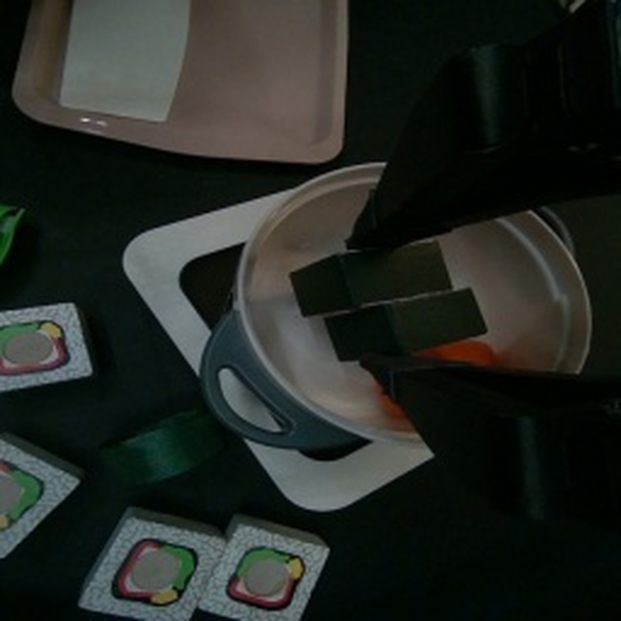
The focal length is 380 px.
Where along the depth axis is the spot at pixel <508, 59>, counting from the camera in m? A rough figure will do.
About 0.07 meters
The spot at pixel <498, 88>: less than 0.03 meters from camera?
No
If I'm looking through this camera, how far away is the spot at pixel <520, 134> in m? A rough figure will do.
About 0.07 meters
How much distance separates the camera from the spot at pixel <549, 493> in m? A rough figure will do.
About 0.07 meters
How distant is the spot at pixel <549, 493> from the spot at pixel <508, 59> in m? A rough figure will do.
About 0.08 meters
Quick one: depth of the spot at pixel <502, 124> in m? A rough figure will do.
About 0.07 meters
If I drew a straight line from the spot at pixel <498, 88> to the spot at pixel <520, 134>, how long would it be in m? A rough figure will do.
About 0.01 meters
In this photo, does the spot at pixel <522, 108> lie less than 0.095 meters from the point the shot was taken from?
Yes
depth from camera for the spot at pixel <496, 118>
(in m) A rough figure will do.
About 0.07 meters
